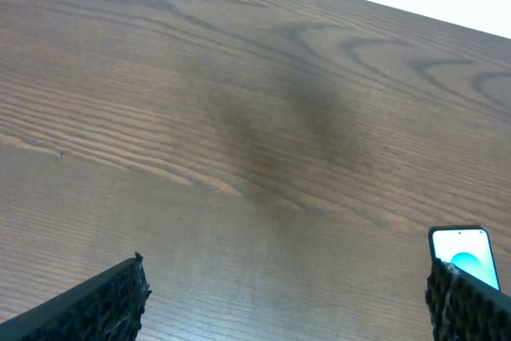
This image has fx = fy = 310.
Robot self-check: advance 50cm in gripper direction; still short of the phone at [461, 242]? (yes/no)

No

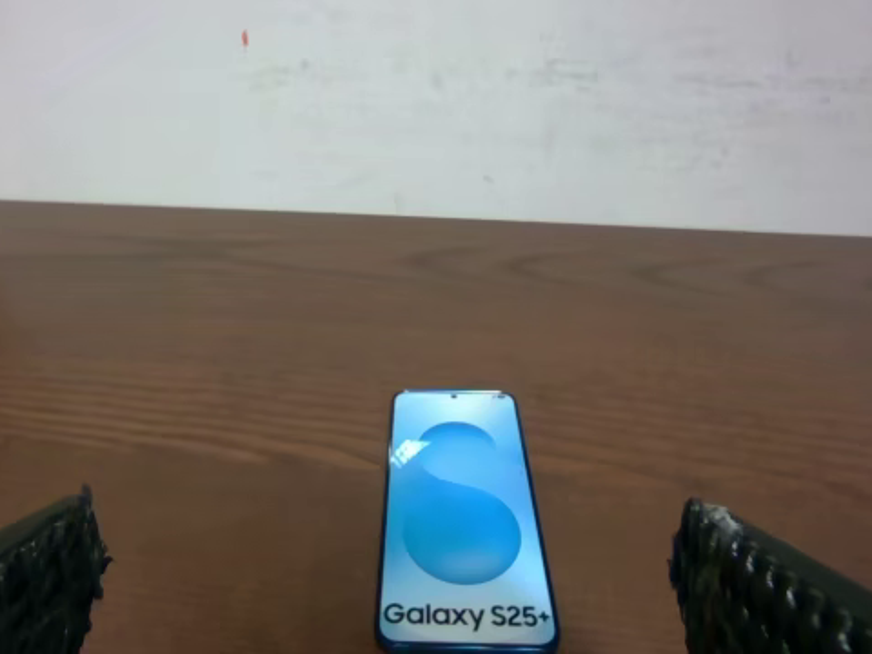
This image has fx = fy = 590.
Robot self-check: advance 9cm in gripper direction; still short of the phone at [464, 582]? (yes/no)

Yes

